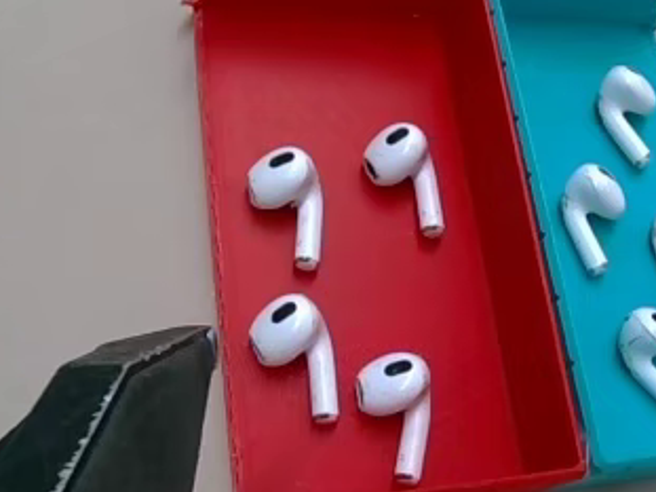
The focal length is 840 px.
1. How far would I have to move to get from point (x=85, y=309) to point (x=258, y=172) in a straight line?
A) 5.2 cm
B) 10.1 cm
A)
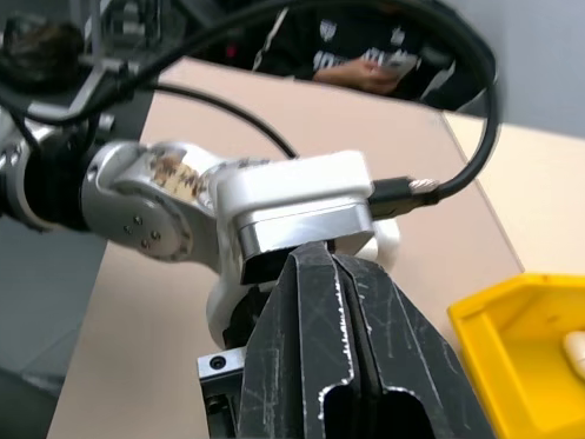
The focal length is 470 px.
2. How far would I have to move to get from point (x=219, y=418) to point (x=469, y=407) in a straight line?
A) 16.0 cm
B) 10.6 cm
B)
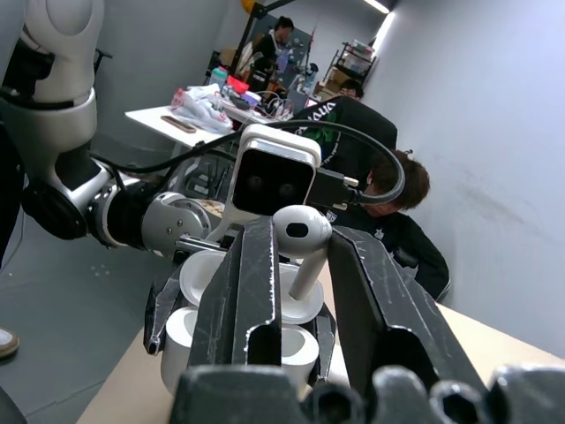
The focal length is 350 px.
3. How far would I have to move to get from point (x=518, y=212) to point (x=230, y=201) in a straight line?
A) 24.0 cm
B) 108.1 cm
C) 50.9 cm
B)
